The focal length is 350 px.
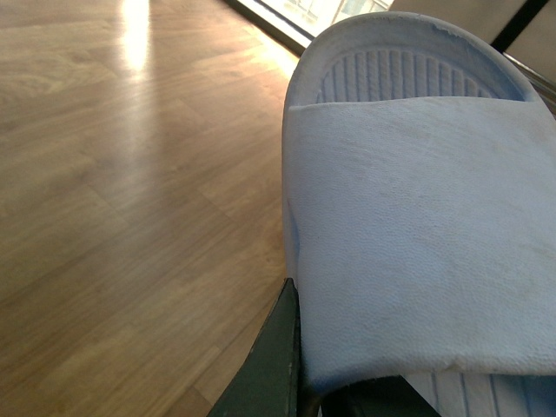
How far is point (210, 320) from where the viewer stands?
0.547 m

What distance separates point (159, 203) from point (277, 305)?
627 mm

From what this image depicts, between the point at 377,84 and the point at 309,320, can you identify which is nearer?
the point at 309,320

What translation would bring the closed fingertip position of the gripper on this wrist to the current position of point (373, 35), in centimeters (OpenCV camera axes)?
(2.8, -9.0, 3.0)

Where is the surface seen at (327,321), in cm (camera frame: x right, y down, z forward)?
(1.0, 2.2, 7.1)

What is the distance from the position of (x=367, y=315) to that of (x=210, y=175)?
71.6cm

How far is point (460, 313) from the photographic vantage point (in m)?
0.063

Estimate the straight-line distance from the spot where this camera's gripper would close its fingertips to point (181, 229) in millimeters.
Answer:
569

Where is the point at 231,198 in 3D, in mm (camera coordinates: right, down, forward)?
(-99, -30, 730)

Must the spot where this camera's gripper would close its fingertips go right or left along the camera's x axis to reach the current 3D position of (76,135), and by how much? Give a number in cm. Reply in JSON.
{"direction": "left", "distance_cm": 42.2}

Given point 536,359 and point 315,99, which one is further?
point 315,99

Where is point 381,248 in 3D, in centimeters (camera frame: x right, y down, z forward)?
(2.1, 0.7, 7.1)

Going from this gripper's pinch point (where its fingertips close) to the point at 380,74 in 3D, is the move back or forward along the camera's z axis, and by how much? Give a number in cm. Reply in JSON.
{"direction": "forward", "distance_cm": 3.2}

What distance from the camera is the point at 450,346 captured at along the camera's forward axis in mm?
60

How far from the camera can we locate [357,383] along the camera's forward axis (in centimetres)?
5.9

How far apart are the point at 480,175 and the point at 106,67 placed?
1.012 meters

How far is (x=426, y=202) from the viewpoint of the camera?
0.077 m

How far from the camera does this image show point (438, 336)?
61 mm

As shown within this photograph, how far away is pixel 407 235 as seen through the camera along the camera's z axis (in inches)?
2.84

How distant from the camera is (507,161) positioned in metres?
0.088

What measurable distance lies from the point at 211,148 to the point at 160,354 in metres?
0.474

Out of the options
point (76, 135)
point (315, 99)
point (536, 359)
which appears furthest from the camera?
point (76, 135)

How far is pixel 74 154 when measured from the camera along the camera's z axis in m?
0.671

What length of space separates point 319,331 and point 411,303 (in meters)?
0.019

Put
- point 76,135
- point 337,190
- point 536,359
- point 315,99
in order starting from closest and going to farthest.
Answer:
1. point 536,359
2. point 337,190
3. point 315,99
4. point 76,135
